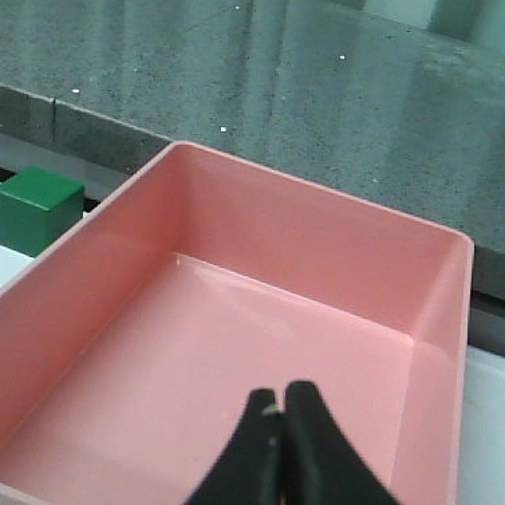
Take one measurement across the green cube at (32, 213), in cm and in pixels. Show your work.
Physical size ~ 6.6 cm
Edges: (19, 251), (48, 172)
Apparent size = sqrt((48 - 19)**2 + (251 - 172)**2) = 84 px
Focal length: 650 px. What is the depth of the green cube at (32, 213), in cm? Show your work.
Distance from the camera = focal length * physical size / apparent size = 650 * 6.6 / 84 = 51.1 cm
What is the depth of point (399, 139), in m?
0.632
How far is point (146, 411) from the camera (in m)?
0.402
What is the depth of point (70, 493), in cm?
34.8
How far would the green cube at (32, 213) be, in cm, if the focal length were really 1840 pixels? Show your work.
Distance from the camera = focal length * physical size / apparent size = 1840 * 6.6 / 84 = 144.6 cm
